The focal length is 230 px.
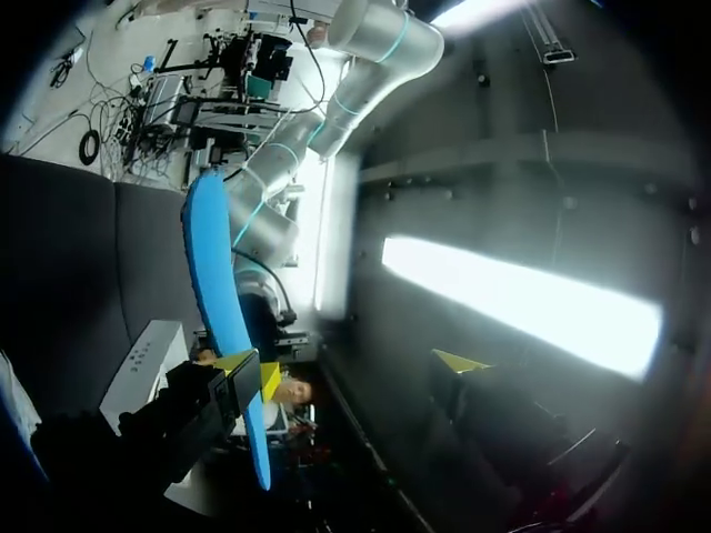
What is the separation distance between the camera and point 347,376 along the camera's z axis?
4.341 metres

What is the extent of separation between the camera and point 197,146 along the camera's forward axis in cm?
165.7

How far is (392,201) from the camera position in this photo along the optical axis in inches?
155.18

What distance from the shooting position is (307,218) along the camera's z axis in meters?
4.682

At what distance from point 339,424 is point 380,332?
2.002m

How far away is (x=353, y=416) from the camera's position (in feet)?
11.867

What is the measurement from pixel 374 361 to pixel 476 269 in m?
3.285

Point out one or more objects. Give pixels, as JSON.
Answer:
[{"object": "insole", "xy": [222, 301]}]

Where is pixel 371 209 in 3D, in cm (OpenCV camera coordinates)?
(47.9, -122.1, 467.5)

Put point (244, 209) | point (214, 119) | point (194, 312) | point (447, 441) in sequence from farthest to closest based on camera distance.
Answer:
point (447, 441)
point (214, 119)
point (194, 312)
point (244, 209)

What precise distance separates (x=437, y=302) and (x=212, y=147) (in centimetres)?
365.6

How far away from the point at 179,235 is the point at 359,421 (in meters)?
3.956

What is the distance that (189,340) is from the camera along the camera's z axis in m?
0.858

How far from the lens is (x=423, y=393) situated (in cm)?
289.0

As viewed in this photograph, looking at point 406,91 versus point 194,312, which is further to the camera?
point 406,91

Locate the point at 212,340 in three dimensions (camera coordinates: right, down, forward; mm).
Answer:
(-74, 39, 109)

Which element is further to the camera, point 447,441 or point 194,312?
point 447,441

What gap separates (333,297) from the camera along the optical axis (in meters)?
5.200
